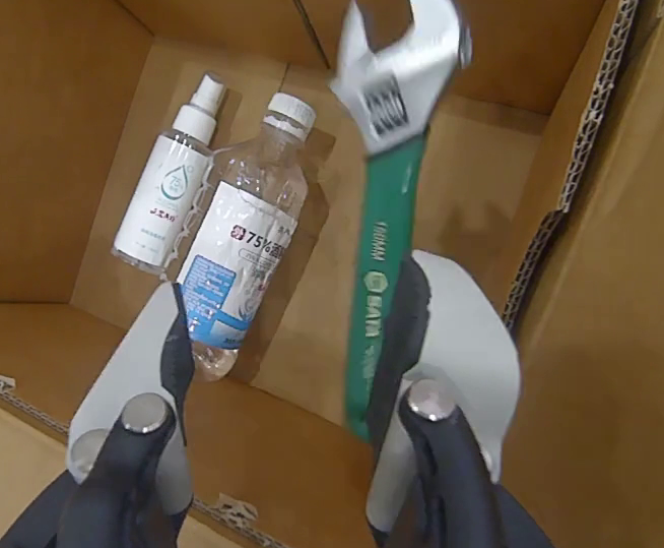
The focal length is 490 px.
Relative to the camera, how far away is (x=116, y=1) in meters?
0.318

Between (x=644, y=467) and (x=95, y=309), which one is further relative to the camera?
(x=95, y=309)

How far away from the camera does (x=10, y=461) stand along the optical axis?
0.597ft

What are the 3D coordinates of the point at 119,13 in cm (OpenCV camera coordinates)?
(-14.7, -17.8, 32.3)

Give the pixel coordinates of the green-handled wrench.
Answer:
(383,235)

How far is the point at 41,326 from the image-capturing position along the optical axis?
11.56 inches

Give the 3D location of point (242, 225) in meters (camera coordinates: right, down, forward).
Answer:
(-0.054, -0.028, 0.275)

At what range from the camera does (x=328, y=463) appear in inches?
9.90

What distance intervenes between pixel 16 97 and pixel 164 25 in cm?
11.7

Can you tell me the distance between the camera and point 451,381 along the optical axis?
0.091 m

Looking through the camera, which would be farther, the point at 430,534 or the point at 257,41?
the point at 257,41

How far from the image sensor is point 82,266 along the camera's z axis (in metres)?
0.364

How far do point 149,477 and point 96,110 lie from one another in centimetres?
32.9

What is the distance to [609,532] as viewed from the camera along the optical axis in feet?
0.354

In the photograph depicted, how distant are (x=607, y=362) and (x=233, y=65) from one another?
1.027ft

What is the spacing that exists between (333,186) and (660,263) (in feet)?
0.749

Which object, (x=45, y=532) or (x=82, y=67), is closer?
(x=45, y=532)

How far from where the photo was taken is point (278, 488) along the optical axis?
0.207m
